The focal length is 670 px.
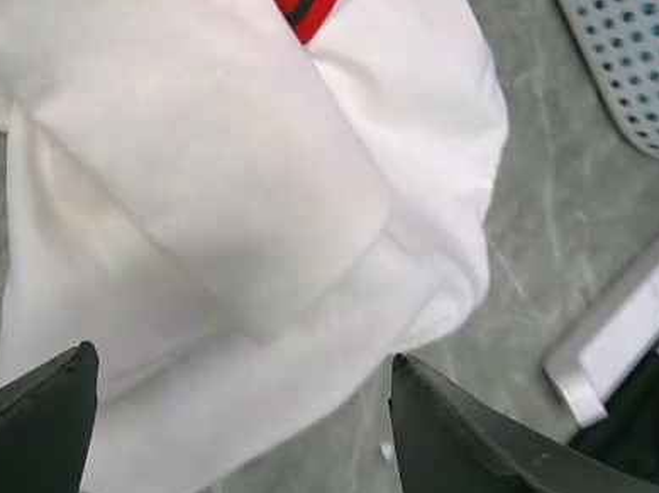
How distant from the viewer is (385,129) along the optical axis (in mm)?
309

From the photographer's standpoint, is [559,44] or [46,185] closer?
[46,185]

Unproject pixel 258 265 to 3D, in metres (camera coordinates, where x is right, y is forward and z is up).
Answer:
(-0.025, 0.234, -0.007)

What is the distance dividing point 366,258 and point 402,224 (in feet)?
0.10

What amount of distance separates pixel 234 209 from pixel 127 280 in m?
0.05

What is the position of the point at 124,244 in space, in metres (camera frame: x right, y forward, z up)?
(-0.075, 0.237, 0.001)

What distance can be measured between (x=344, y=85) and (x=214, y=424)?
0.15 metres

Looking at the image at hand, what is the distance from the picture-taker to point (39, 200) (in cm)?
22.2

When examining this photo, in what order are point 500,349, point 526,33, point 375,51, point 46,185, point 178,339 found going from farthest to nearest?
point 526,33 > point 500,349 > point 375,51 > point 178,339 > point 46,185

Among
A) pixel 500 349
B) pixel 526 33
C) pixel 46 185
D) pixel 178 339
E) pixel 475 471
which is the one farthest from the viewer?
pixel 526 33

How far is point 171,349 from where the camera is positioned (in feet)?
0.81

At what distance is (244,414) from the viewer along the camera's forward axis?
0.847ft

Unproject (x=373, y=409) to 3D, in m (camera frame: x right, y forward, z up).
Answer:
(0.019, 0.295, -0.073)

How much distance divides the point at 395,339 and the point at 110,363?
113mm

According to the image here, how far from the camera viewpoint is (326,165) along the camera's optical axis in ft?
0.79

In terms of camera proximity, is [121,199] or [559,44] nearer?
[121,199]

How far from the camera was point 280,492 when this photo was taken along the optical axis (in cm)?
26.5

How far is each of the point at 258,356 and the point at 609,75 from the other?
26.2cm

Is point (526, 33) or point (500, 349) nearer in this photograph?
point (500, 349)

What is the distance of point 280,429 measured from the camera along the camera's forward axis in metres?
0.26

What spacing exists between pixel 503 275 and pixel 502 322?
0.02 m

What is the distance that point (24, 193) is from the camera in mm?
219

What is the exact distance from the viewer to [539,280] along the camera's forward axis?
36.3 centimetres
